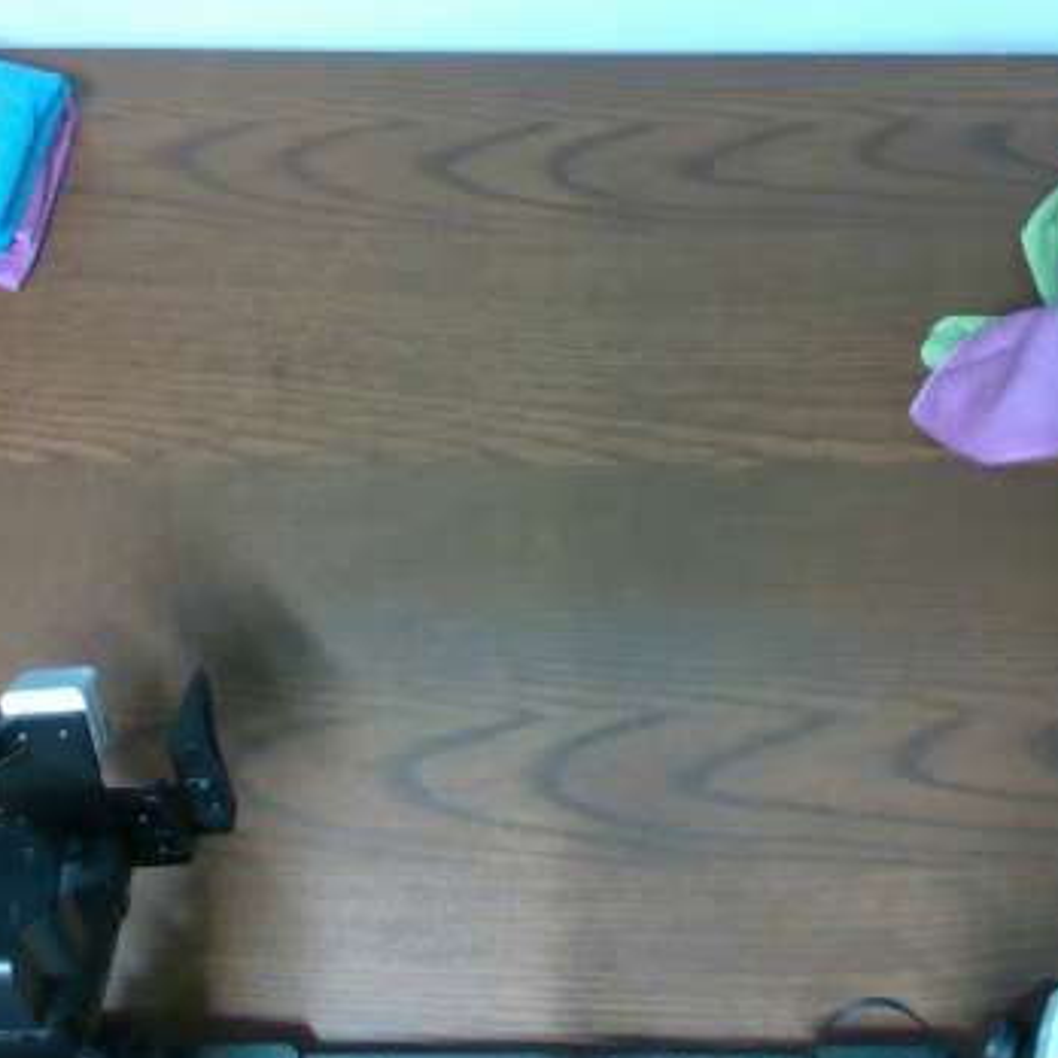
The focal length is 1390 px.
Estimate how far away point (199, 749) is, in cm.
70.7
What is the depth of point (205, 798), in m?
0.726
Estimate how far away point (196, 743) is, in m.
0.710
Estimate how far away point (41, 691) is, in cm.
78.1
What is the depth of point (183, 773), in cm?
72.1
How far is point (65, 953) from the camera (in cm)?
61.1
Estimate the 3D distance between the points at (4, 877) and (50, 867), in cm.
1.9
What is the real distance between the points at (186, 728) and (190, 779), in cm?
2.7
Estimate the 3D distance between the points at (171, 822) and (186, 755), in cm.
3.4
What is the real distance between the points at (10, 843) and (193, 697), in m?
0.162
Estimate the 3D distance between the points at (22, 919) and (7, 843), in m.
0.039
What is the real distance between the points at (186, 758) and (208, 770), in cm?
1.4
